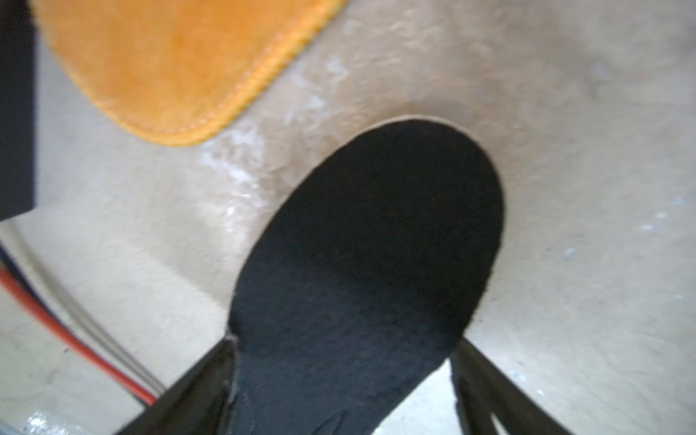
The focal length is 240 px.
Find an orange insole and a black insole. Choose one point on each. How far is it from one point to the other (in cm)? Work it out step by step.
Orange insole: pixel (170, 68), depth ≈ 6.5 cm
Black insole: pixel (369, 244), depth ≈ 7.8 cm
Gap across the image ≈ 7.1 cm
Depth gap = 7.8 - 6.5 = 1.3 cm
Distance = sqrt(gap across the image^2 + depth gap^2) = sqrt(7.1^2 + 1.3^2) = 7.2 cm
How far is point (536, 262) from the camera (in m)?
0.080
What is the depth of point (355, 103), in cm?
6.8
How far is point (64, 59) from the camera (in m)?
0.068
